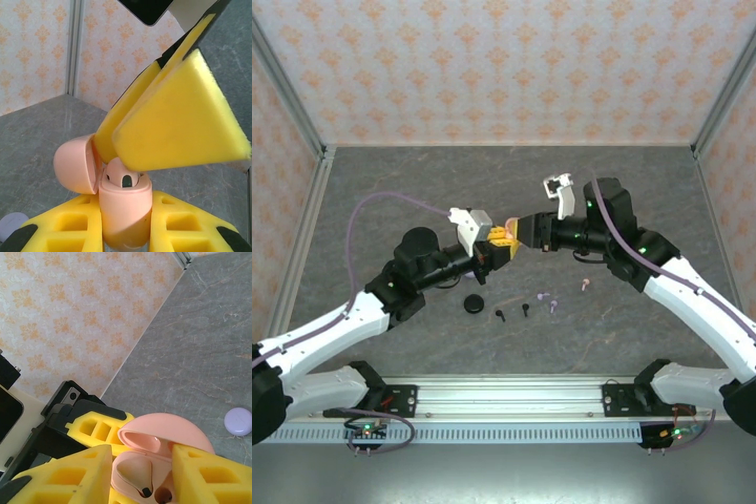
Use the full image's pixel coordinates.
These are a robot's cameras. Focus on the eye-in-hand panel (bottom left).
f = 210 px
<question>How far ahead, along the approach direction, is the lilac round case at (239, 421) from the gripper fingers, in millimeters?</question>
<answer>Roughly 211 mm.</answer>
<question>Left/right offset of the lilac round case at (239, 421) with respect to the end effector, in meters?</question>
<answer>Right: 0.166 m.</answer>
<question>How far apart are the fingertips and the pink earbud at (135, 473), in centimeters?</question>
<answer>Roughly 1.0 cm.</answer>
